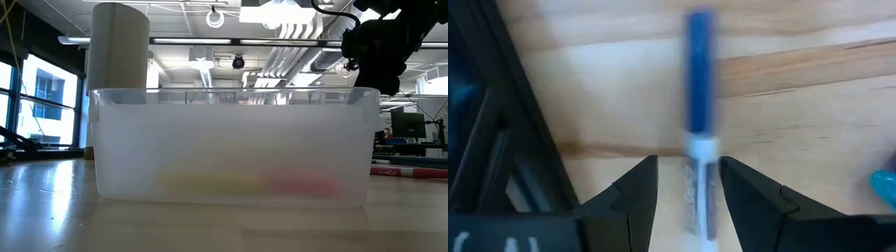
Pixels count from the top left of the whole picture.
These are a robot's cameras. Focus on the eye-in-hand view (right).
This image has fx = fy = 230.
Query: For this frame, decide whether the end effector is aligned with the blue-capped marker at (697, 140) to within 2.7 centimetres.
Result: yes
